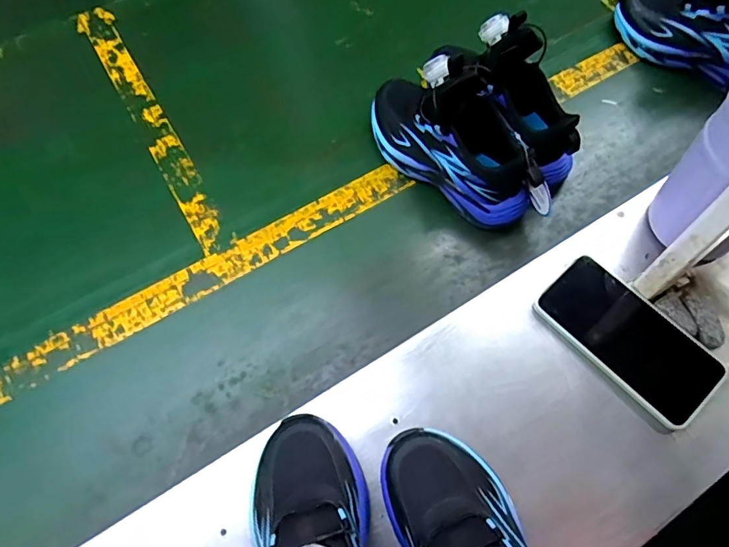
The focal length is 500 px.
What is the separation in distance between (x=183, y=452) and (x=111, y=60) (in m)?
0.490

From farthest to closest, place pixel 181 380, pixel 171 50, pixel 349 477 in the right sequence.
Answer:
1. pixel 171 50
2. pixel 181 380
3. pixel 349 477

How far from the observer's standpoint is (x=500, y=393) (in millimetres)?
414

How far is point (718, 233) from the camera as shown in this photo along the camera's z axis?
1.065ft

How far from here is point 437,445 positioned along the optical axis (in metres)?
0.368

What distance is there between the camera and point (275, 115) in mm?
598

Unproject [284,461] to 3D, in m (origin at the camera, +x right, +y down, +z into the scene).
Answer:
(-0.056, 0.136, 0.366)

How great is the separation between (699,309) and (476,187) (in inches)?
9.14

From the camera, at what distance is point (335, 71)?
0.621 meters

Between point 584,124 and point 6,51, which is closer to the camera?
point 584,124

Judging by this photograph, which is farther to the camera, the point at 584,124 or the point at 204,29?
the point at 204,29

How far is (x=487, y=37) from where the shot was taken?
0.470 m

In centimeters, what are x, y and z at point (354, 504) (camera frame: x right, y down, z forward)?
(-0.6, 16.3, 35.0)

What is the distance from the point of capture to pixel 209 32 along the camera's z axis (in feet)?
2.202

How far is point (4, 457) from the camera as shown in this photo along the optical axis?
45.9 cm

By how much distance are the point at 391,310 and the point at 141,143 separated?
13.68 inches

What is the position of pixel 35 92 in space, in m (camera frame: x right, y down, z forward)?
(-0.385, -0.213, 0.642)

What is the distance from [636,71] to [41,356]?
724mm

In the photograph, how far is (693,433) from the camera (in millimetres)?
383

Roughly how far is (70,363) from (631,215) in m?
0.558

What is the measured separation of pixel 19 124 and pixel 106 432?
387 millimetres

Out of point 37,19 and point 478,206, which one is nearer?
point 478,206

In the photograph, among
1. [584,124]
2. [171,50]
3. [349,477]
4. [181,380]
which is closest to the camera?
[349,477]
